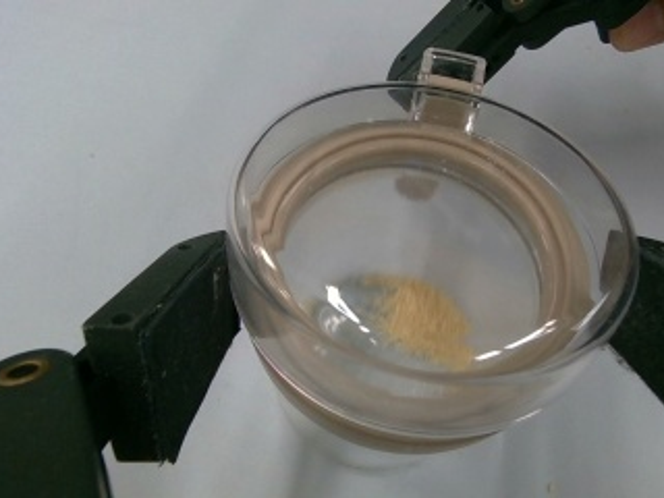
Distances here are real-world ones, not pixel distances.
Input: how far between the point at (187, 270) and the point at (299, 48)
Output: 223 mm
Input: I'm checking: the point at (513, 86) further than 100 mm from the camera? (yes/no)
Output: yes
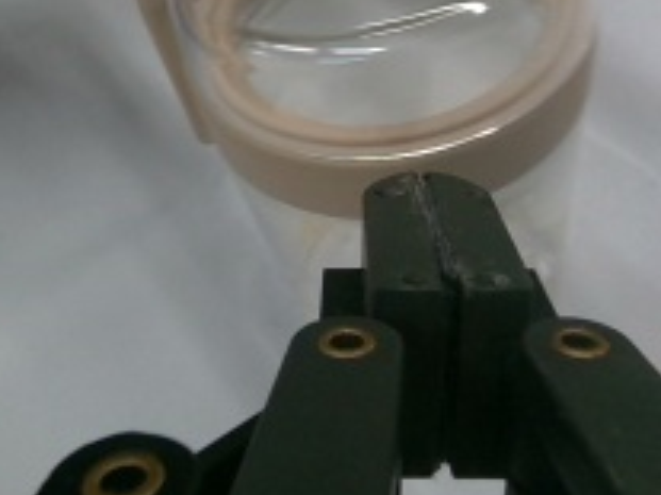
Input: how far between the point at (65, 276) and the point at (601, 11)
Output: 211 mm
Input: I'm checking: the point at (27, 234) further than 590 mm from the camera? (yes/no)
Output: no
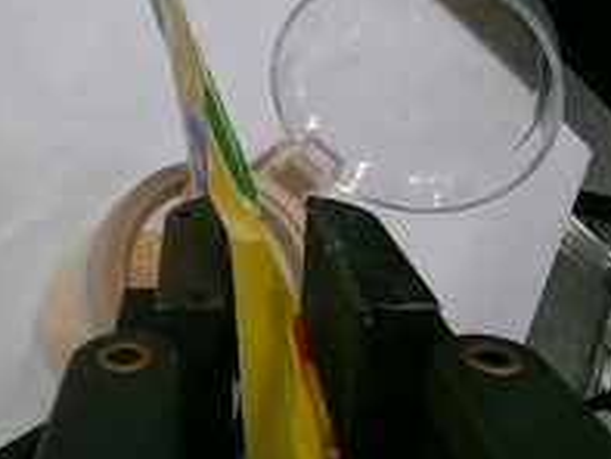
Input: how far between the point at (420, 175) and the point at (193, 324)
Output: 143 mm
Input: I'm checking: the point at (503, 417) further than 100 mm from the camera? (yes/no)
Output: no
